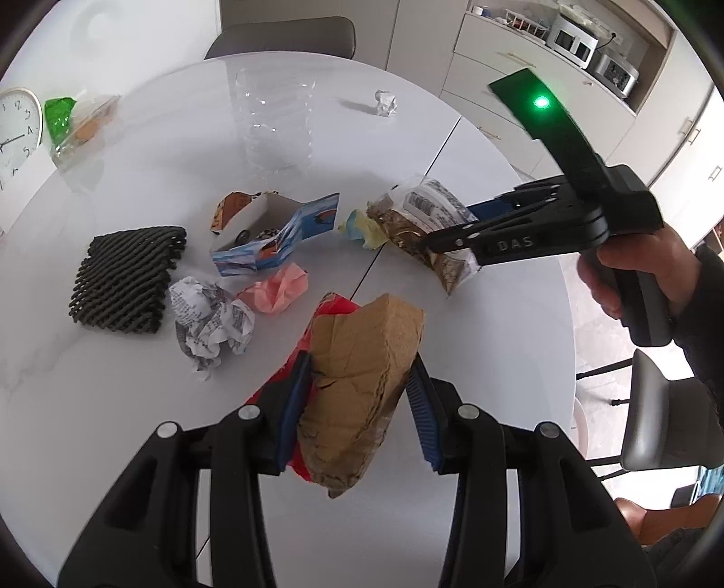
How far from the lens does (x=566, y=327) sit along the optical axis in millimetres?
227

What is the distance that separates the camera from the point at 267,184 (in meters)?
0.261

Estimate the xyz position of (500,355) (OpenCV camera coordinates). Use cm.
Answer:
(12.0, 5.1, 20.7)

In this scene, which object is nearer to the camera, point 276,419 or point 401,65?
point 276,419

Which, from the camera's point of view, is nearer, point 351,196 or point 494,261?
point 494,261

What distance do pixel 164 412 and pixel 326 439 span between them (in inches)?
6.22

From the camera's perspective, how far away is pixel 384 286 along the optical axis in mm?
222

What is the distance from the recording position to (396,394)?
92 millimetres

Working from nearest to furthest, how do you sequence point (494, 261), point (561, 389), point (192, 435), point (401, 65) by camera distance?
point (192, 435)
point (494, 261)
point (561, 389)
point (401, 65)

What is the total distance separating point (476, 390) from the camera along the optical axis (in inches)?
7.58

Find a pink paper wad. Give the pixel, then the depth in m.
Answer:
(276, 290), 0.188 m

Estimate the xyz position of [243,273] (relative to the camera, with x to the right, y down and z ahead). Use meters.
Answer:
(-0.089, -0.017, 0.205)

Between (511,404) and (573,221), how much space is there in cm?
15.3

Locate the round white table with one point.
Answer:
[113, 407]

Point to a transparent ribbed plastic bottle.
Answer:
(276,122)

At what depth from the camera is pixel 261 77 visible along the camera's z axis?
402mm

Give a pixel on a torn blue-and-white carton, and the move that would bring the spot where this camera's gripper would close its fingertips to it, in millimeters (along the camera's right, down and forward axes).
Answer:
(272, 235), offset (-59, -76, 54)

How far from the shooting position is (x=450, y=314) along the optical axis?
218 millimetres

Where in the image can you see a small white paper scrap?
(386, 103)

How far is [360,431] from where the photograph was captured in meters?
0.080

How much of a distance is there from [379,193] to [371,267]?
9.1 centimetres

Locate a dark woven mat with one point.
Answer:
(127, 281)

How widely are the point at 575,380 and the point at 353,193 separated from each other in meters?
0.295
